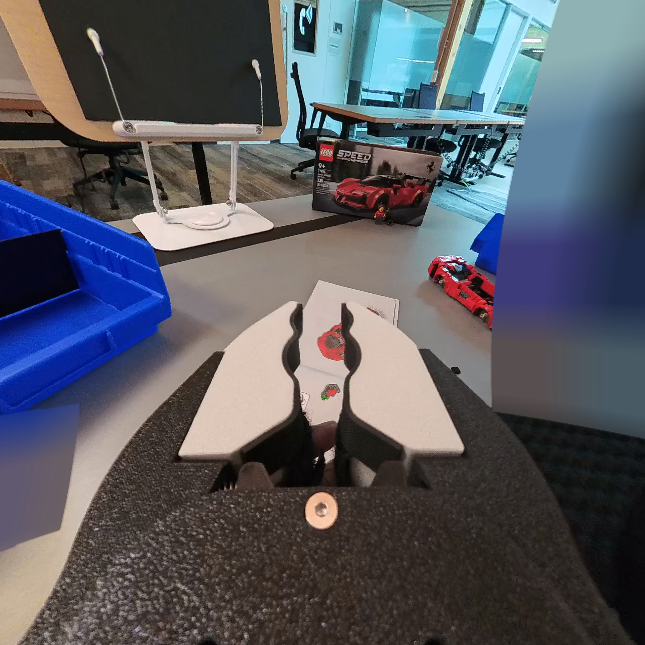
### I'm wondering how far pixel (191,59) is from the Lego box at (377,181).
37.6 centimetres.

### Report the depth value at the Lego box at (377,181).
59.3 centimetres.

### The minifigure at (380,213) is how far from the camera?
61.0 centimetres.

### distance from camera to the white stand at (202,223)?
50.8 centimetres.

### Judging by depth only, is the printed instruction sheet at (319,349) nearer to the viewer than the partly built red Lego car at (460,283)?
Yes.

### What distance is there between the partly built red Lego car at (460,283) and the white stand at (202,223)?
46.4 centimetres.

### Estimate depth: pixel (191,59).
37.8 centimetres.

